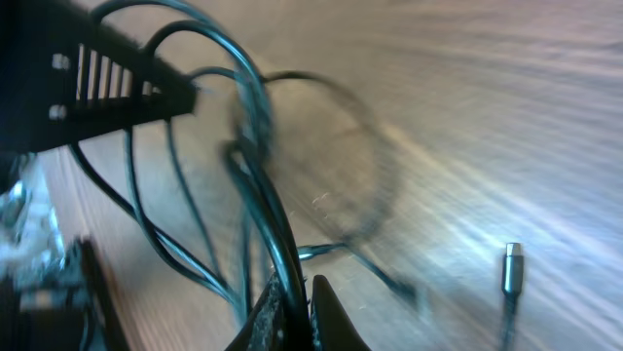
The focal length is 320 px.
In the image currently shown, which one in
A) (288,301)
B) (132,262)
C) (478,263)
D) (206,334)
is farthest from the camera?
(132,262)

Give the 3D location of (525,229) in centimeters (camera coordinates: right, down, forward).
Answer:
(14.0, 3.6, 20.3)

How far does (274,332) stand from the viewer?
0.06m

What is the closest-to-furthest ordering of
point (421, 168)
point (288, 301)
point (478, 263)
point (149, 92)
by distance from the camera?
point (288, 301) → point (149, 92) → point (478, 263) → point (421, 168)

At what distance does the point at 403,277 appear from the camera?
0.766 feet

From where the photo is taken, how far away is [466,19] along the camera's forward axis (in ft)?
0.88

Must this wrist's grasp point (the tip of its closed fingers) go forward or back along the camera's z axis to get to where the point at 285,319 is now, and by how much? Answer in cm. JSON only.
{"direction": "back", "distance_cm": 2.6}

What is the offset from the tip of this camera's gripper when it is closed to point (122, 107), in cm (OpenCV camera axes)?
(-9.0, -6.7, 5.7)

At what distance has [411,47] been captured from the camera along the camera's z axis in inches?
11.32

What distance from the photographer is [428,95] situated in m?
0.27

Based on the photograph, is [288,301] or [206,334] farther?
[206,334]

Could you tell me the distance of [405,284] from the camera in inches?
9.10

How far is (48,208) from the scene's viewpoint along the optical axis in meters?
0.60

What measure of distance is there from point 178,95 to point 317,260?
0.574 feet

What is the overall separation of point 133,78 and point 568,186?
0.26 metres

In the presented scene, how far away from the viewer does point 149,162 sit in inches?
18.08

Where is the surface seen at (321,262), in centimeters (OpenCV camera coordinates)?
(1.1, 7.6, 27.0)

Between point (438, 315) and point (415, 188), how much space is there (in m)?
0.09

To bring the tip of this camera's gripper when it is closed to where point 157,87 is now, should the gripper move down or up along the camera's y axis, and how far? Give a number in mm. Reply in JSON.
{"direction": "up", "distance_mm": 79}

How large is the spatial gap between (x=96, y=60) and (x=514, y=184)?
0.826ft

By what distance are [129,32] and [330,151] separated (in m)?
0.58

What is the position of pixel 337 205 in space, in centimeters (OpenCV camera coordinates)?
(2.5, 2.8, 27.9)

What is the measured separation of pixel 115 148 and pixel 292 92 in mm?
359

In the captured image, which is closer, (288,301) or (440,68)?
(288,301)

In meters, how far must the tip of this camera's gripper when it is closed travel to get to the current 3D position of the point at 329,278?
0.18

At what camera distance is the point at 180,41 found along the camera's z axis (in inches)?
20.41

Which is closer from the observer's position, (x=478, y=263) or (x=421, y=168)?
(x=478, y=263)
